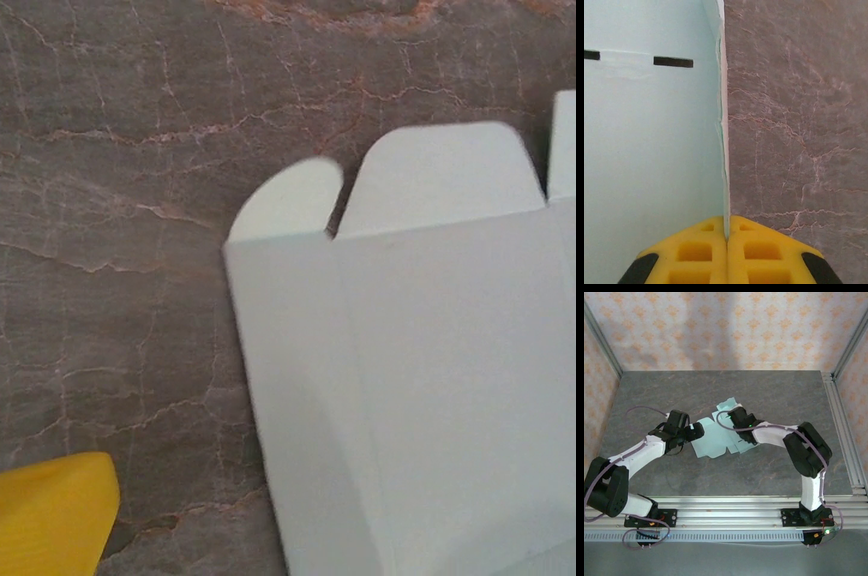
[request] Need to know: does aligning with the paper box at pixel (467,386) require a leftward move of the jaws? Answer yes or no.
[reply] No
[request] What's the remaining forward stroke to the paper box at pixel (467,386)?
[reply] About 0.09 m
